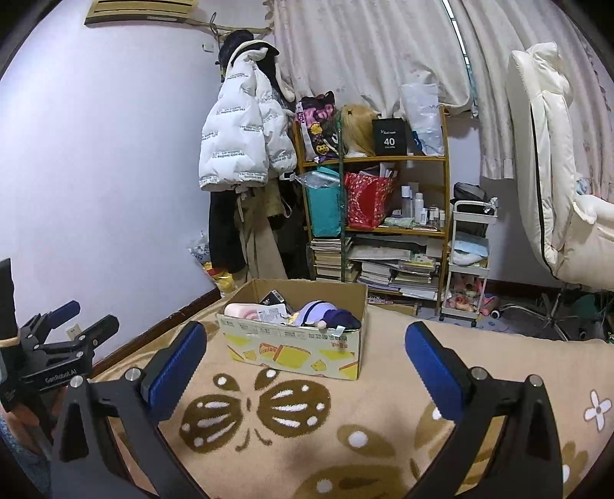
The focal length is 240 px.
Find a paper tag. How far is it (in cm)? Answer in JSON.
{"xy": [273, 314], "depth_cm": 40.7}
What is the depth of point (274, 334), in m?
0.35
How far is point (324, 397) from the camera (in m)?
0.33
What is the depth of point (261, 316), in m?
0.40
